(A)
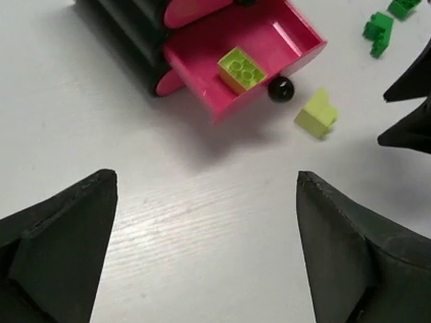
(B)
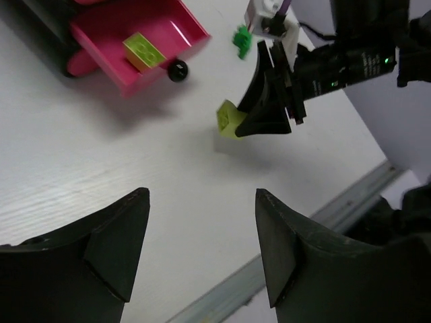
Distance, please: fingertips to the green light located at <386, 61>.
Roughly 280 millimetres.
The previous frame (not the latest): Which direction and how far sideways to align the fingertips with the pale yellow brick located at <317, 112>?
Estimate: 125 millimetres right.
